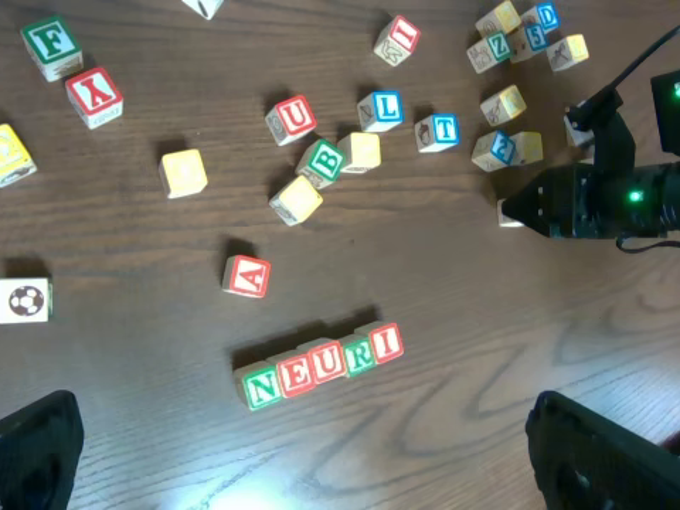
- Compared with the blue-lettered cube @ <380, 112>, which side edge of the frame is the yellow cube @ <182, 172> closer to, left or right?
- Left
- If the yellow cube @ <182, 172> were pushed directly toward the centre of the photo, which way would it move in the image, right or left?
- Right
